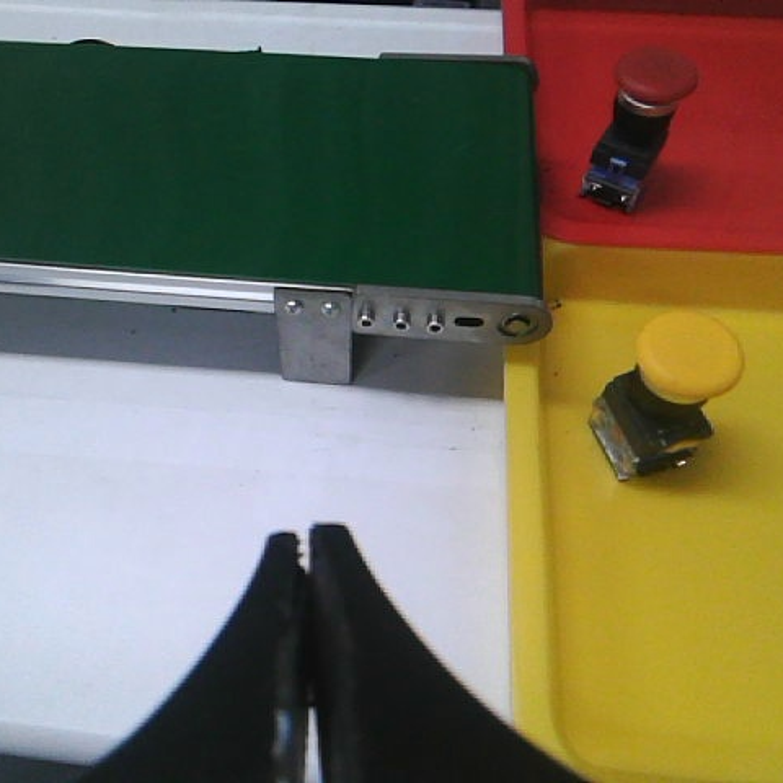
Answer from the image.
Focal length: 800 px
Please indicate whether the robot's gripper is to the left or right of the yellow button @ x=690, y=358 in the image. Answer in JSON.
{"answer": "left"}
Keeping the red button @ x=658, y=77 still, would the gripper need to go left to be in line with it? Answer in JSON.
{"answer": false}
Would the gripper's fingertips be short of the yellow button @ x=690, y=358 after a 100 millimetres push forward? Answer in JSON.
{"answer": true}
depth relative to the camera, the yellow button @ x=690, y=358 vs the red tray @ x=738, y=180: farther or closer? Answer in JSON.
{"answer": "closer"}
